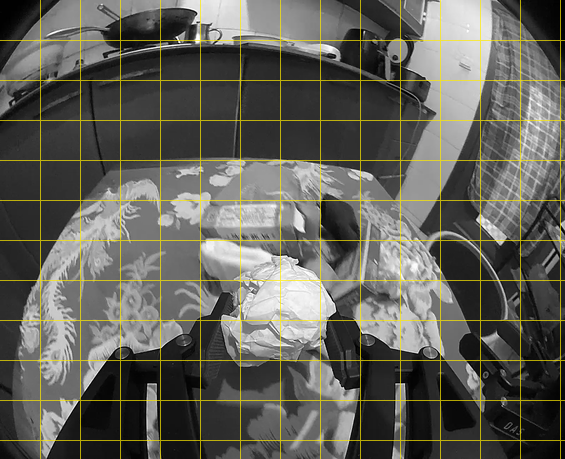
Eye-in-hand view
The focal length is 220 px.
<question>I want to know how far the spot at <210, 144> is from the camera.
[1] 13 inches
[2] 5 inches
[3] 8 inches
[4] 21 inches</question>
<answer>4</answer>
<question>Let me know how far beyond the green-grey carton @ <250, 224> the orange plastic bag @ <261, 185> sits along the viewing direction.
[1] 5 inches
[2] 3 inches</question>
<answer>2</answer>
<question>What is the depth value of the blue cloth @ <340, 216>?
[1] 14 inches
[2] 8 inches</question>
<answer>2</answer>
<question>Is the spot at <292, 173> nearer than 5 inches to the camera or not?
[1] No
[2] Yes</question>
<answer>1</answer>
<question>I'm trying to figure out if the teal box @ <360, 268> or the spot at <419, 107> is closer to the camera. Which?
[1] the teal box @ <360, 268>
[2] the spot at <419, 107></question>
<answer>1</answer>
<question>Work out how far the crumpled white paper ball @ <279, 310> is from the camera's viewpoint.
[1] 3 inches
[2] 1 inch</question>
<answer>1</answer>
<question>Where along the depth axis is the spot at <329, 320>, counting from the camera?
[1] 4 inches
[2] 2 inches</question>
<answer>1</answer>
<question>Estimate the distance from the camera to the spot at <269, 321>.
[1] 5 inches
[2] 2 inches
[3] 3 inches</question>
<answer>3</answer>
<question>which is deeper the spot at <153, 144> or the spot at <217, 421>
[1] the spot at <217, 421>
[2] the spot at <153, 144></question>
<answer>2</answer>
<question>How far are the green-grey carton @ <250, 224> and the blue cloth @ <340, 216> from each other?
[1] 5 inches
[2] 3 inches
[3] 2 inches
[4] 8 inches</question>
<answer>2</answer>
